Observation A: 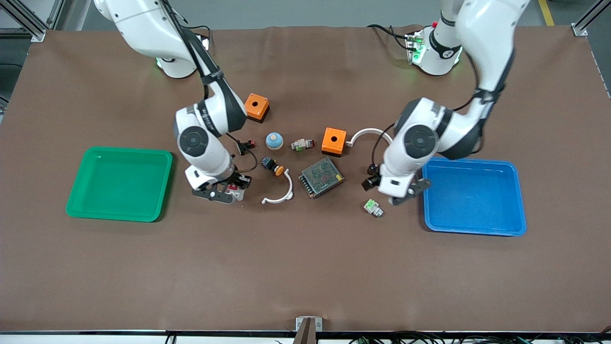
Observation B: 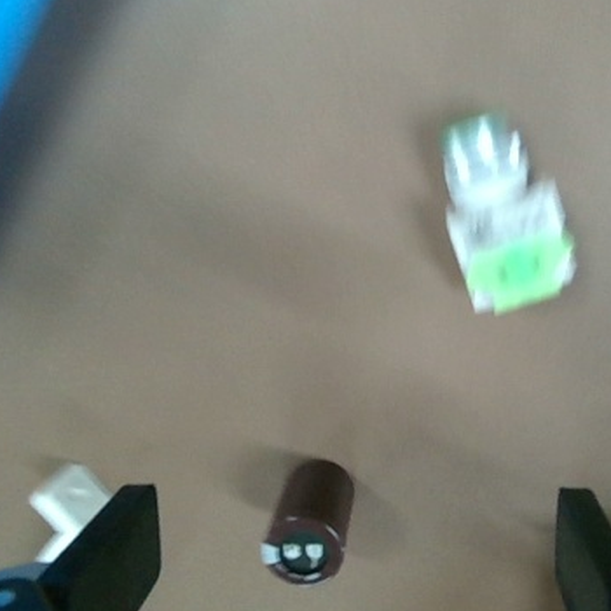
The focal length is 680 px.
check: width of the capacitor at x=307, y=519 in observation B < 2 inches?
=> Yes.
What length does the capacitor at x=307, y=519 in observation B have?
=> Around 1.9 inches.
